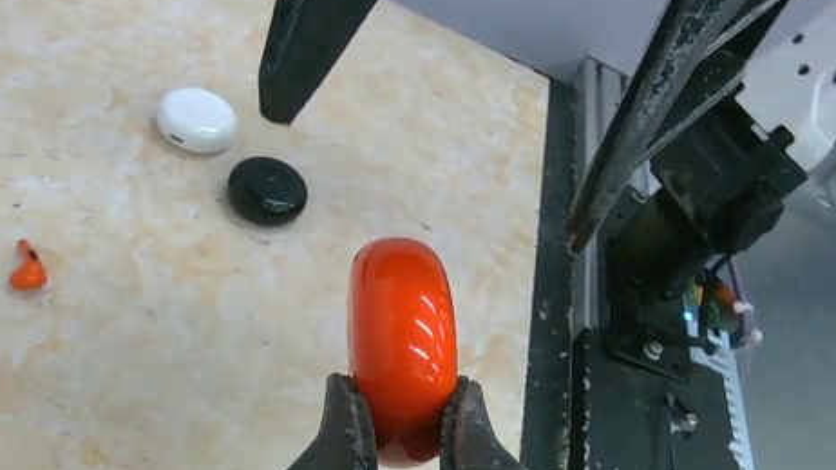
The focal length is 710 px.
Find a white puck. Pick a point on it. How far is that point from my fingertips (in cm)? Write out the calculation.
Where the fingertips would meet: at (417, 397), depth ≈ 14.9 cm
White puck: at (196, 120), depth ≈ 43.8 cm
Forward = object depth − fingertip depth = 43.8 − 14.9 = 28.9 cm
Right of the fingertips ≈ -13.5 cm
Down from the fingertips ≈ -13.5 cm
Total distance = √(forward² + right² + down²) = √(28.9² + (-13.5)² + (-13.5)²) = 34.6 cm
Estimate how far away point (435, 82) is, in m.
0.609
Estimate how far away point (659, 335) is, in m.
0.501
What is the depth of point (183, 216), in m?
0.412
